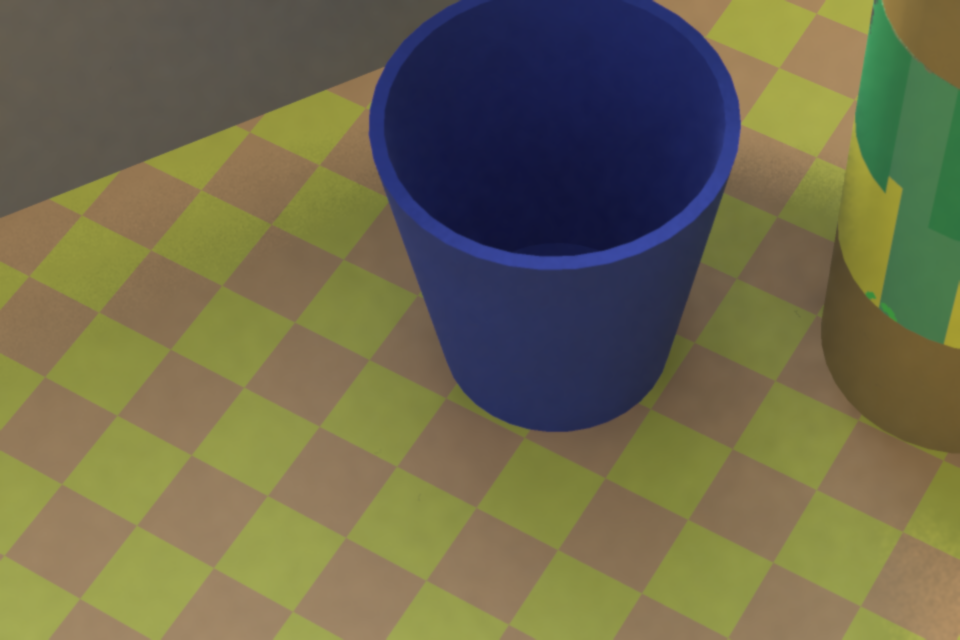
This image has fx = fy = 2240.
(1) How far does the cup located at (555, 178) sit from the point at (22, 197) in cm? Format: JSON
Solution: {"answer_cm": 12.7}
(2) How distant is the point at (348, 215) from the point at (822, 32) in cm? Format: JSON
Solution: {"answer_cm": 12.7}
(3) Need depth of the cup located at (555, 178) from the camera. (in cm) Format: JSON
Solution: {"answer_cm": 49.7}
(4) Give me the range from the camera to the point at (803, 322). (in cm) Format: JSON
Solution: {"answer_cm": 50.2}
